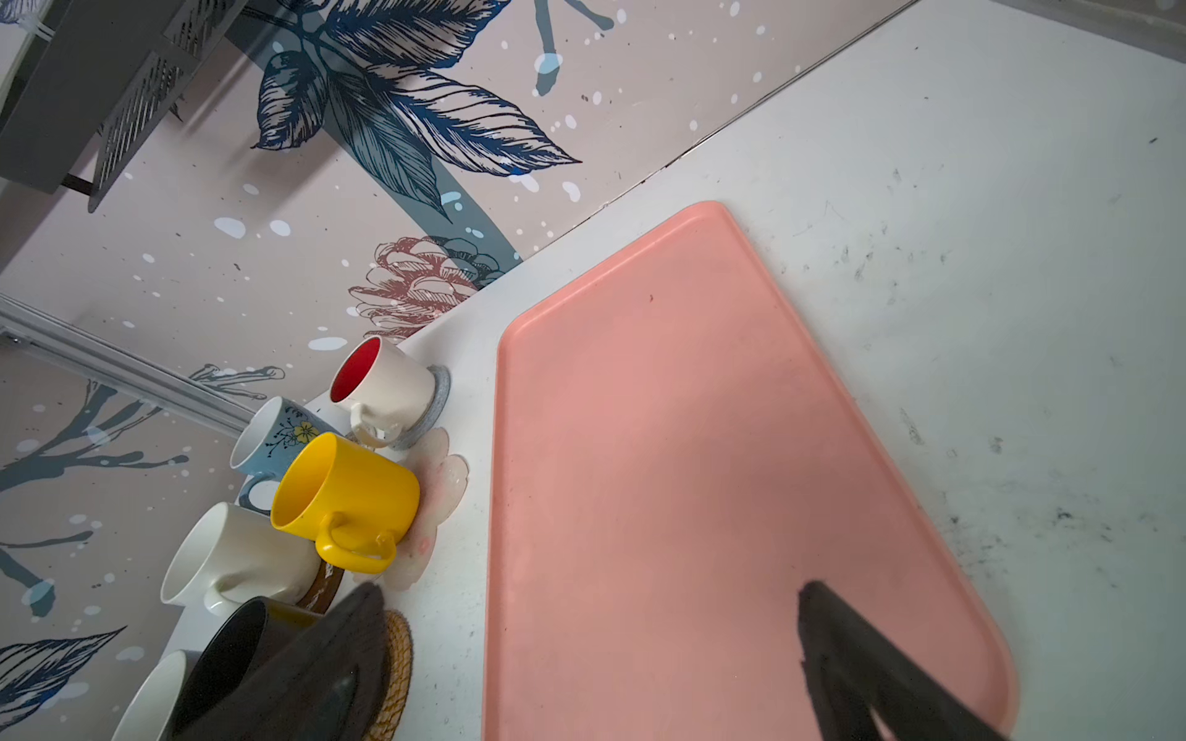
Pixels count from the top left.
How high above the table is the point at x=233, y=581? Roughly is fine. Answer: 9 centimeters
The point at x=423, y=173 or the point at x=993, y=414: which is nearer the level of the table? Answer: The point at x=993, y=414
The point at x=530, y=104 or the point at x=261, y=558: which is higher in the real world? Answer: The point at x=530, y=104
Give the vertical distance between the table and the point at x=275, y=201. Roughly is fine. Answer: 22 centimeters
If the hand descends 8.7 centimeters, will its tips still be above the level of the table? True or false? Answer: True
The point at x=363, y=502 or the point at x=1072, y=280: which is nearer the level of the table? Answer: The point at x=1072, y=280
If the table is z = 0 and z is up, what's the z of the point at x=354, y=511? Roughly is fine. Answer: 7 centimeters
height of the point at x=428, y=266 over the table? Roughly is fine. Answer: 5 centimeters
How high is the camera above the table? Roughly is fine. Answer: 26 centimeters
